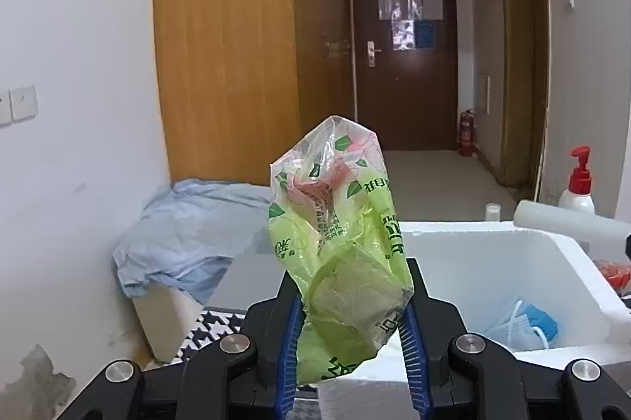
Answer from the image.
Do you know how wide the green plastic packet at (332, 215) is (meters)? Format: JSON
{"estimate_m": 0.036}
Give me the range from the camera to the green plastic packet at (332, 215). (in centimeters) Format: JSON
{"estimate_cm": 11.4}
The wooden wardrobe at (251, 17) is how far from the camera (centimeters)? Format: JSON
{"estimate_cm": 131.9}
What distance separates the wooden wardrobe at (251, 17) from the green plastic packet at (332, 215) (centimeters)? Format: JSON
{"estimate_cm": 138.2}
